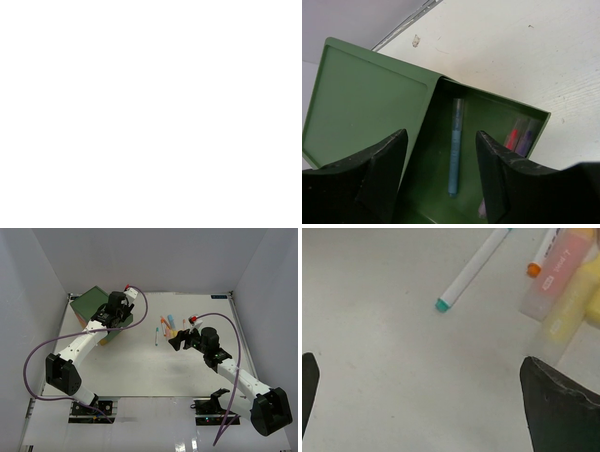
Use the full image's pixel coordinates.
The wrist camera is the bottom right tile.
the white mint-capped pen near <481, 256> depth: 33.3 centimetres
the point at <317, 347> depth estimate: 35.6 centimetres
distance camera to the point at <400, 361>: 32.9 centimetres
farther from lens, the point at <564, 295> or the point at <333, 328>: the point at <333, 328>
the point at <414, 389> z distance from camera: 31.8 centimetres
